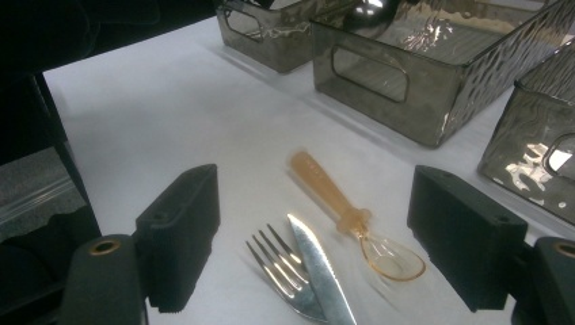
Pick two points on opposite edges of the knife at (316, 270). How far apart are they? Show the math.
Actual size ≈ 1.4 cm
Edge pixels: (309, 274), (330, 265)
Size in the image = sqrt((330 - 309)^2 + (274 - 265)^2) = 23 px
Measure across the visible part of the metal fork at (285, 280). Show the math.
Actual size ≈ 2.0 cm
Edge pixels: (274, 288), (302, 269)
Size in the image = sqrt((302 - 274)^2 + (288 - 269)^2) = 34 px
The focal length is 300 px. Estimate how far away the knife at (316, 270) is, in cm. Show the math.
Depth = focal length * actual size / size in the image = 300 * 1.4 / 23 = 18.3 cm
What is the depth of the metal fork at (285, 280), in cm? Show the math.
Depth = focal length * actual size / size in the image = 300 * 2.0 / 34 = 17.6 cm
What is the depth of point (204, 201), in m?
0.085
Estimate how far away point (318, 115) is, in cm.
29.8
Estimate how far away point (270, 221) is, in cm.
21.4
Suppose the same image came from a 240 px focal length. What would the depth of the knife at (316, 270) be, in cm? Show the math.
Depth = focal length * actual size / size in the image = 240 * 1.4 / 23 = 14.6 cm
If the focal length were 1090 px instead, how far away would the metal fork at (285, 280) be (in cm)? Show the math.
Depth = focal length * actual size / size in the image = 1090 * 2.0 / 34 = 64.1 cm
